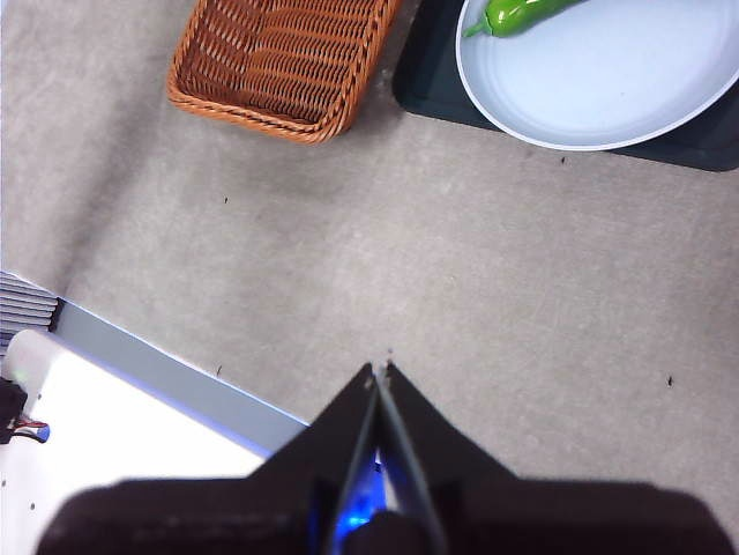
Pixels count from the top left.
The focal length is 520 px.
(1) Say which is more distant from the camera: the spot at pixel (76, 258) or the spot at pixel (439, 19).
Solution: The spot at pixel (76, 258)
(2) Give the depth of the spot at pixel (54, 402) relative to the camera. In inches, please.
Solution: 21.1 inches
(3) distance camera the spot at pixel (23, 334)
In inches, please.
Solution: 22.5 inches
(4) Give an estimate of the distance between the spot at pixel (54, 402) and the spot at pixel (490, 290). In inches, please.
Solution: 18.0 inches
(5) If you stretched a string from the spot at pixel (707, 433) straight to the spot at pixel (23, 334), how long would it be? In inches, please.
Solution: 25.3 inches
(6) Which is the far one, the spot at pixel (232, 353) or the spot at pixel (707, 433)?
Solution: The spot at pixel (232, 353)
